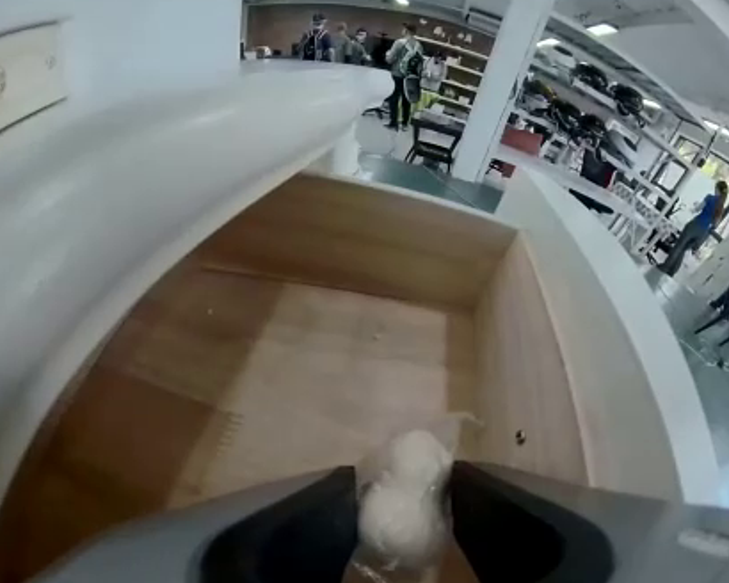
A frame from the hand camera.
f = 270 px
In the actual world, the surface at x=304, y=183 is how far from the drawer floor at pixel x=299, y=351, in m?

~0.110 metres

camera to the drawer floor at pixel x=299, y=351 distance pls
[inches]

7.0 inches or so.

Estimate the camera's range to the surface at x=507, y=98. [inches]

Maybe 70.7 inches.

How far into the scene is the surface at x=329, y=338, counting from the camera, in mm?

About 187 millimetres.

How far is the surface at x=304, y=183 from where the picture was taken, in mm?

About 175 millimetres from the camera.

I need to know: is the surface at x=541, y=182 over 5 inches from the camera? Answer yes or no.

yes

